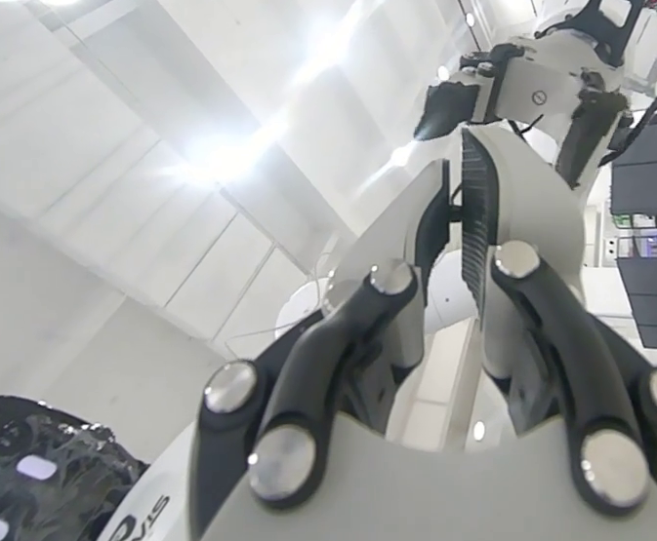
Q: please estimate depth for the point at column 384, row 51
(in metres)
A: 5.579 m
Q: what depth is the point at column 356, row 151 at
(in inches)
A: 228.7 in
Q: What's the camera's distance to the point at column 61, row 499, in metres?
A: 0.613 m
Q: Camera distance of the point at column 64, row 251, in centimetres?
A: 461.0 cm
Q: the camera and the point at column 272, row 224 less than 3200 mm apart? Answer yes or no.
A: No
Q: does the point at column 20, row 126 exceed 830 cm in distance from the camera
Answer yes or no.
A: No
